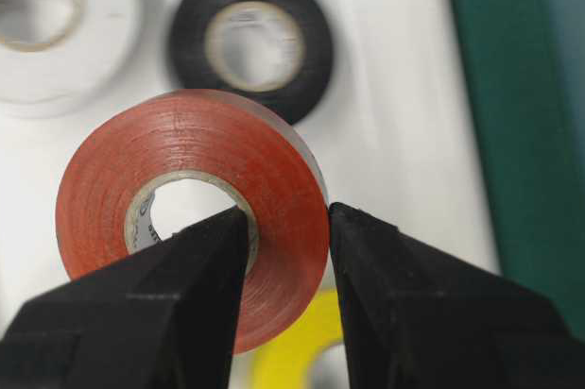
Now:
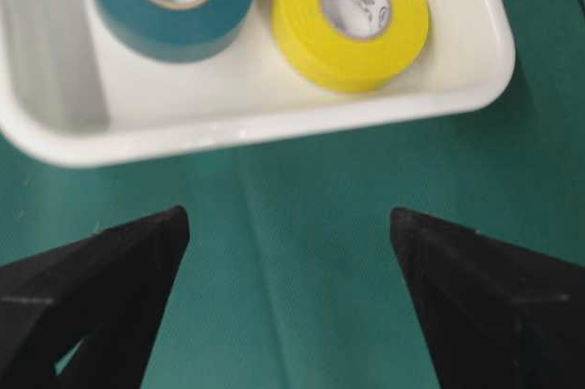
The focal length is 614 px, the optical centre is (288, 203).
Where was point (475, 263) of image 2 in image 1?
on the gripper
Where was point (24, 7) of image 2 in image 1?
out of view
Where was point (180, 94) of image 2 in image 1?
out of view
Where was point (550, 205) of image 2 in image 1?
out of view
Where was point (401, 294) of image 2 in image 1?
out of view
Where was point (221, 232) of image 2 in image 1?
out of view
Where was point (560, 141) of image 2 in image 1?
out of view
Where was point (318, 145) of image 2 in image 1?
out of view
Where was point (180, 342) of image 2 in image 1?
out of view
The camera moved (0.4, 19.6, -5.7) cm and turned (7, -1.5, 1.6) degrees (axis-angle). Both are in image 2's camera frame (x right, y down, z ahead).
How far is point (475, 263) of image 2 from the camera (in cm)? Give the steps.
Same point in image 1: it moves with the camera, so can't triangulate
Depth by eye ≈ 10.5 cm
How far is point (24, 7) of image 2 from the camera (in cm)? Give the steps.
Same point in image 1: out of view, so can't triangulate
Depth by eye ≈ 24.5 cm
